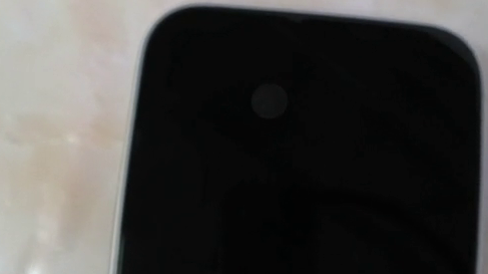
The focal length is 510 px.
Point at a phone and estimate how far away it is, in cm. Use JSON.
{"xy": [297, 235], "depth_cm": 9.2}
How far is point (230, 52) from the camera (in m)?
0.10
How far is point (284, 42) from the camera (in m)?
0.10
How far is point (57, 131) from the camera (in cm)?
12.2
